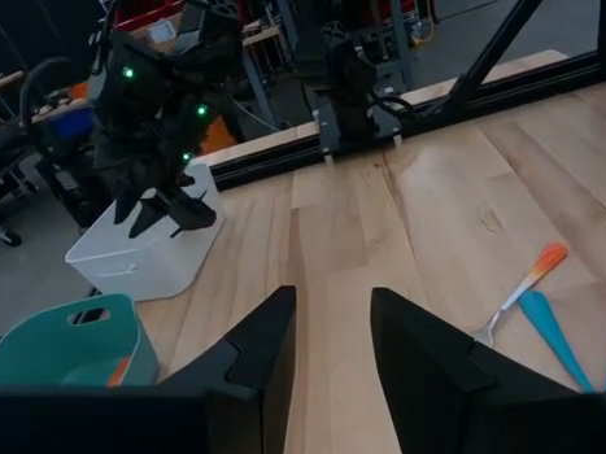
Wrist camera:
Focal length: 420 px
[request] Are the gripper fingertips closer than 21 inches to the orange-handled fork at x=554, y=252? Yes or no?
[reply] yes
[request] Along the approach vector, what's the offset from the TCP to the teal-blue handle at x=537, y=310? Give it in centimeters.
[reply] In the pointing direction, the distance still to close between the jaws and the teal-blue handle at x=537, y=310 is 19.4 centimeters.
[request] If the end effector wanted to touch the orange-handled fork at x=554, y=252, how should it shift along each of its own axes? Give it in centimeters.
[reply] The fingertips will meet the orange-handled fork at x=554, y=252 after a gripper-frame move of 21.3 centimeters to the right, 8.3 centimeters down and 24.8 centimeters forward.
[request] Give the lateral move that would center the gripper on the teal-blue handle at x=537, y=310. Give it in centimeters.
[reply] In the left-right direction, the teal-blue handle at x=537, y=310 is displaced from the claw by 17.5 centimeters to the right.
